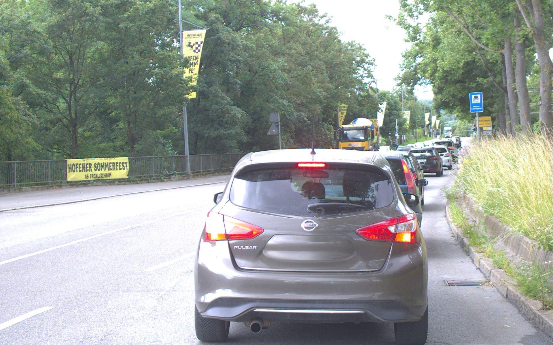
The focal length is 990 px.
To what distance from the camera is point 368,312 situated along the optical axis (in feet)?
22.6

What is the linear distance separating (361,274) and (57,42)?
38.4m

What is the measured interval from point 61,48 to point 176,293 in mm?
35048

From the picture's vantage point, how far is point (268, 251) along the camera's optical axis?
7042mm

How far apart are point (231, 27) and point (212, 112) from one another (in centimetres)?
509

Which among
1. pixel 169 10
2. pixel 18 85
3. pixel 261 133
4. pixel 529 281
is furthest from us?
pixel 261 133

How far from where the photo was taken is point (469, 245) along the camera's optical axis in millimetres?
15459

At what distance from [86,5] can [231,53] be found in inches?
492

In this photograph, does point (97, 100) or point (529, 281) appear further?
point (97, 100)

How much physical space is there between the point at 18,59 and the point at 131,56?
6484 millimetres

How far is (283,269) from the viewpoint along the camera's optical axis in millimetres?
7071

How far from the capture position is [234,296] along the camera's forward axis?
7058 millimetres

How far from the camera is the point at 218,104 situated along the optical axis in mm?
56168

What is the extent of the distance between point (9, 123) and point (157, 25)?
9.83m

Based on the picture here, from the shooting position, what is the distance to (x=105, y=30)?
45.7 m

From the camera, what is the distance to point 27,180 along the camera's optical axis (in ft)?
124

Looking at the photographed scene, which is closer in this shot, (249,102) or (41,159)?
(41,159)

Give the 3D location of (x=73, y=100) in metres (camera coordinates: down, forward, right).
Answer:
(-3.62, 52.35, -10.66)

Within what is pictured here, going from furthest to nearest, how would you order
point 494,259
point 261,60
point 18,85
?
point 261,60
point 18,85
point 494,259

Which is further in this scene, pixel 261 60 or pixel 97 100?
pixel 261 60

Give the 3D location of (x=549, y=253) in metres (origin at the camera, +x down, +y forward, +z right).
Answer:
(0.87, 10.28, 2.86)

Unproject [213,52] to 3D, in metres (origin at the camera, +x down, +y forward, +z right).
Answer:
(-6.60, 55.94, -3.48)

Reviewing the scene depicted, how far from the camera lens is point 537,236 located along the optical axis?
38.9ft
